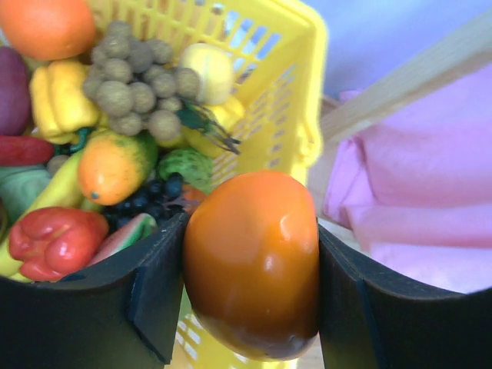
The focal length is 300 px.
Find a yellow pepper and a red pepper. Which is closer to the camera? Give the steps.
Yellow pepper: at (62, 111), depth ~ 28.0 cm
Red pepper: at (55, 240), depth ~ 22.8 cm
Comparison: 22.8 < 28.0
Answer: red pepper
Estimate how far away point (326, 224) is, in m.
0.47
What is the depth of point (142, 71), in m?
0.27
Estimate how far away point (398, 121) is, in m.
0.46
